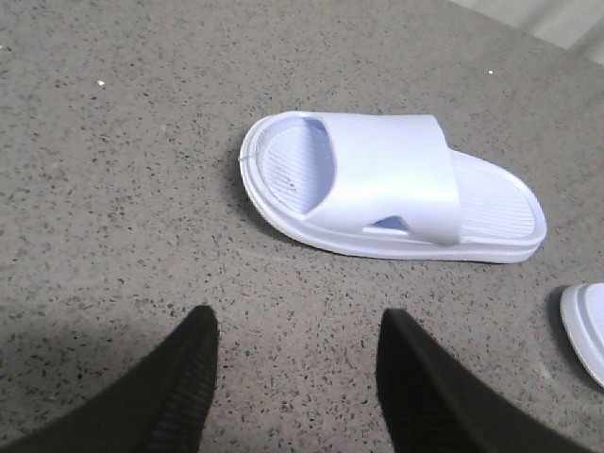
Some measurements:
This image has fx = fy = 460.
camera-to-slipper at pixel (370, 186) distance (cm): 25.9
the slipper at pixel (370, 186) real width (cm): 9.2
